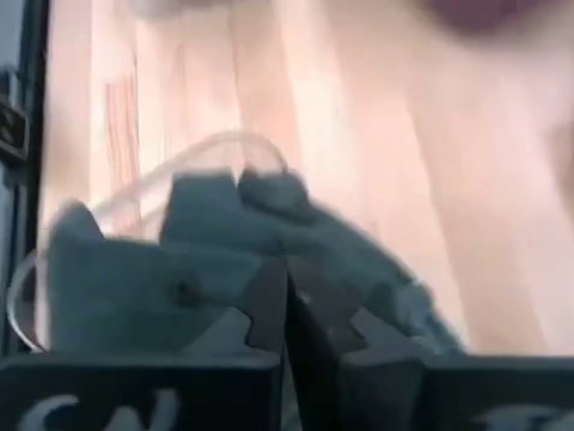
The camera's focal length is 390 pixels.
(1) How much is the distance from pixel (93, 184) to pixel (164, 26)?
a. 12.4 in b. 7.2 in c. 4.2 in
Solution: b. 7.2 in
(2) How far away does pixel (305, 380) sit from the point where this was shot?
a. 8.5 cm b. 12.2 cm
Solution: a. 8.5 cm
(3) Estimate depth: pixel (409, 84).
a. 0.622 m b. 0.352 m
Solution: b. 0.352 m
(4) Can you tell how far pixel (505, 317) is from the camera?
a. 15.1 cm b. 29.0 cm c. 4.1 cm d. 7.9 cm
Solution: b. 29.0 cm
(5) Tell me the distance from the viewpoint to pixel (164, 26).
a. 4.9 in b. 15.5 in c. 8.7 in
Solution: b. 15.5 in
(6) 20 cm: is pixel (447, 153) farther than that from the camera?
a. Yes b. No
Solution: a. Yes
